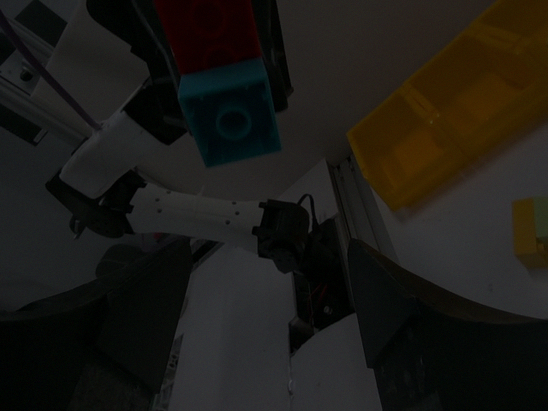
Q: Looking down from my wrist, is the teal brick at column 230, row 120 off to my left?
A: yep
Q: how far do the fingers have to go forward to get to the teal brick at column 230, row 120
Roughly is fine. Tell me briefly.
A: Roughly 2 centimeters.
